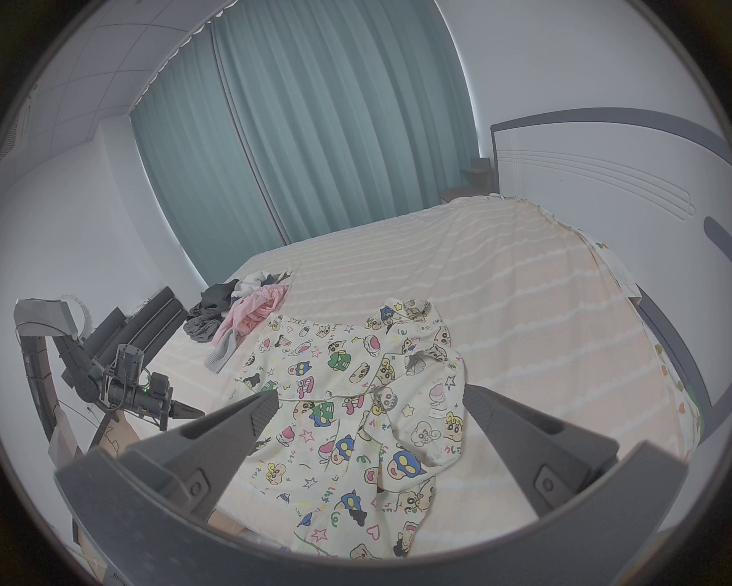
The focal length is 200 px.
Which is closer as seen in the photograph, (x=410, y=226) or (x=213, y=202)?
(x=410, y=226)

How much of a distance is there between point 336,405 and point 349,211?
1.488 metres

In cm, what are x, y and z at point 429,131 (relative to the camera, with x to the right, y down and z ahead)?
(46.3, -117.7, 115.1)

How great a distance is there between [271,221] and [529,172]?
74.76 inches

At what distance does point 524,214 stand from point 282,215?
5.680ft

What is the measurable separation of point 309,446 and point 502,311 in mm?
448

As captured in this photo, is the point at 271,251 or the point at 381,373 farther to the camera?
the point at 271,251

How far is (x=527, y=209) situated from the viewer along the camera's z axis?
22.02 inches

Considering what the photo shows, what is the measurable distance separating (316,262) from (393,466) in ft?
2.988

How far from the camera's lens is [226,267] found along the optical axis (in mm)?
2081

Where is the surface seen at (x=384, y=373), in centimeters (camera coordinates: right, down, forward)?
(3.5, 14.8, 35.1)

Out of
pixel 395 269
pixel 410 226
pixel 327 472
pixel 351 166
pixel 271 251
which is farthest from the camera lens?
pixel 271 251

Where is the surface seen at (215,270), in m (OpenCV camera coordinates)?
(-1.915, -0.296, 2.137)

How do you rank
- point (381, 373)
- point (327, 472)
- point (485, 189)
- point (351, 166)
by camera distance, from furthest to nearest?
point (351, 166) → point (485, 189) → point (381, 373) → point (327, 472)

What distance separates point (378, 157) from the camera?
125.9 centimetres

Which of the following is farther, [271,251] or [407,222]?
[271,251]

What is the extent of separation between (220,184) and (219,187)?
1.75 inches

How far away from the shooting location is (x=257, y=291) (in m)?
0.727

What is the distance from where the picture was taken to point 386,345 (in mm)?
408

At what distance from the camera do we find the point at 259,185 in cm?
145.2

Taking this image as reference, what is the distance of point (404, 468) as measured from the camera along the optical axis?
20.5 cm

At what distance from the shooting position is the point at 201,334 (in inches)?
26.76

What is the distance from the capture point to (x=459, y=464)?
0.204 meters
